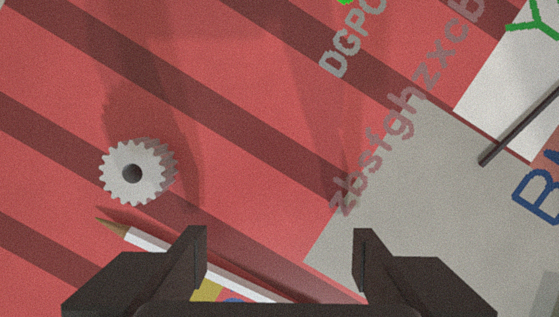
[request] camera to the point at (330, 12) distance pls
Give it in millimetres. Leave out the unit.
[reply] 171
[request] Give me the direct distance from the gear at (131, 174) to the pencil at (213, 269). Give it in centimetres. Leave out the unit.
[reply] 6
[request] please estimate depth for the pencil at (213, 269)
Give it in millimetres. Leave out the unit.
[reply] 182
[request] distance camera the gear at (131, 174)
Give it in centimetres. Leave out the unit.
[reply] 17
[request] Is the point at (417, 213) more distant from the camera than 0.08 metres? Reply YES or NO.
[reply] YES
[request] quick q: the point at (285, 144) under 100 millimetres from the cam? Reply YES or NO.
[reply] NO
